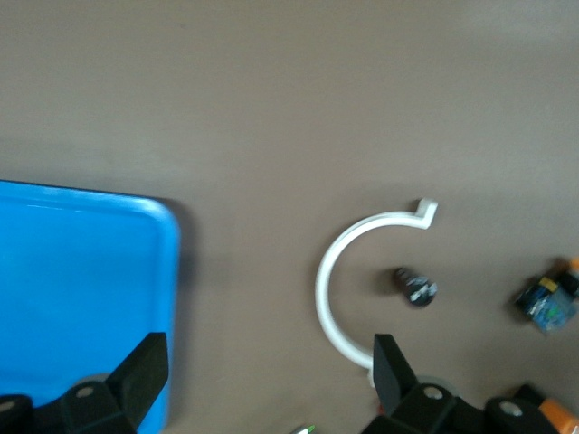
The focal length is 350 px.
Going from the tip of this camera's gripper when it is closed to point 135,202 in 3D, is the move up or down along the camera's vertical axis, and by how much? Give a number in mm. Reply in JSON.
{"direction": "up", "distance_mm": 80}

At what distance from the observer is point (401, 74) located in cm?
34.9

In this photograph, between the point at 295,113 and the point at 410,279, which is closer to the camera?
the point at 410,279

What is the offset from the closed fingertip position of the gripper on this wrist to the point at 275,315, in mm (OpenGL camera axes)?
(-8, -40, -215)

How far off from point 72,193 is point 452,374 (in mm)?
439

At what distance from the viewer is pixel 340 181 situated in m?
0.362

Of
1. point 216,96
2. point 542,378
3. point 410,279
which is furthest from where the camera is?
point 542,378

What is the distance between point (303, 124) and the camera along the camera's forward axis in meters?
0.357

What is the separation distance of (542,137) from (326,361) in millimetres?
324

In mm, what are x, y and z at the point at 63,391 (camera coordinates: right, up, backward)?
(-259, -193, -394)

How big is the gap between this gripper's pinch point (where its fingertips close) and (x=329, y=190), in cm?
22.6

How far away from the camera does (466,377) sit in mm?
383

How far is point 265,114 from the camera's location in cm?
35.6

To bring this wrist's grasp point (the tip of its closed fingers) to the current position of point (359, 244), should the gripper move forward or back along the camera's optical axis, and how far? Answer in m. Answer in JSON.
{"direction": "forward", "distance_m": 0.204}

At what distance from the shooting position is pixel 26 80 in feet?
1.172

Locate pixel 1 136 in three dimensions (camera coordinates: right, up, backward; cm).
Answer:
(-30.4, 8.9, -36.4)

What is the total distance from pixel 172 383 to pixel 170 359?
3.0cm

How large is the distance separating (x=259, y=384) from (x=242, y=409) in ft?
0.116

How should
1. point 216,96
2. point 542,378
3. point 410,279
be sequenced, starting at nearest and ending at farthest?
1. point 410,279
2. point 216,96
3. point 542,378

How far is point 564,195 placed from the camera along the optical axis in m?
0.359

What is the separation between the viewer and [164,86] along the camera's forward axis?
355 millimetres

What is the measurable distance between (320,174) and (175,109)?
0.163m

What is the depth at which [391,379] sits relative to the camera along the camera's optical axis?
0.122 meters

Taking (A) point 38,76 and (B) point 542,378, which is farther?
(B) point 542,378

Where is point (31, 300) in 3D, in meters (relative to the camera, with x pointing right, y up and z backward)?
(-0.287, -0.088, -0.382)

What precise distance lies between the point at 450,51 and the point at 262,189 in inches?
9.13

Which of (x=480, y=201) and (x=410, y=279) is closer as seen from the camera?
(x=410, y=279)
